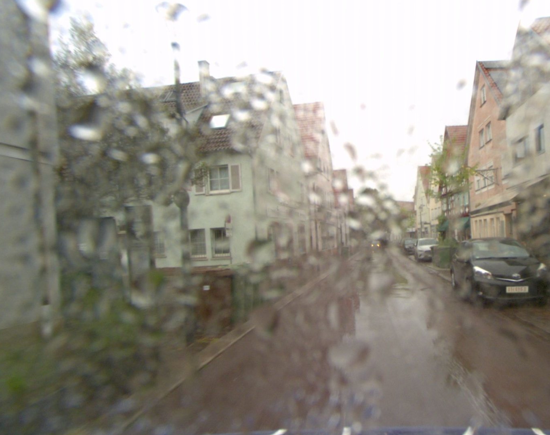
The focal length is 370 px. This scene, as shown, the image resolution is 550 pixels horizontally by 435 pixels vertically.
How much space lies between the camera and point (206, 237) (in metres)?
19.1

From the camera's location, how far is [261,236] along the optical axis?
18.1m

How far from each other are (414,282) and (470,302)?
4406mm

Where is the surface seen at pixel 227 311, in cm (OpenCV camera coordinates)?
(-77, 171, 687)

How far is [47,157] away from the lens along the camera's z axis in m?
7.04

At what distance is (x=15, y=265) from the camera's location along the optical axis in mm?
6472

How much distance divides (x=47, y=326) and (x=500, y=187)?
23.1m

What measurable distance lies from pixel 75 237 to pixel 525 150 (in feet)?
64.9

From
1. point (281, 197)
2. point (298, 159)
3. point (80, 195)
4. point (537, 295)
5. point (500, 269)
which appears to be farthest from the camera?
point (298, 159)

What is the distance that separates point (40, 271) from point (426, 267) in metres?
17.8

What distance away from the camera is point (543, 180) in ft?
45.2

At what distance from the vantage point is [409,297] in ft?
32.1

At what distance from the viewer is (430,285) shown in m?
11.9

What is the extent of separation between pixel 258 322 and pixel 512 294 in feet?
17.3

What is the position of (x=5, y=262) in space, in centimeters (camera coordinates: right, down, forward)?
(-383, 70, 634)

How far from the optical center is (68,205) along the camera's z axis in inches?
372

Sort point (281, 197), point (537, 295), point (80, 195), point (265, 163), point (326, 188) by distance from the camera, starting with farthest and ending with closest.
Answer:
point (326, 188) > point (281, 197) > point (265, 163) > point (80, 195) > point (537, 295)

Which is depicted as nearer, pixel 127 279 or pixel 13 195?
pixel 13 195

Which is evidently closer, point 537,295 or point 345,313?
point 537,295

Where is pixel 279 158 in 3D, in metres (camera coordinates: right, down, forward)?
(0.55, -3.29, 21.37)

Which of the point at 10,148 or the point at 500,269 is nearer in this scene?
the point at 10,148

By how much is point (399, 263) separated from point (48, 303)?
19.7 m

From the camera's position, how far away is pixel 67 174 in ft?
31.2
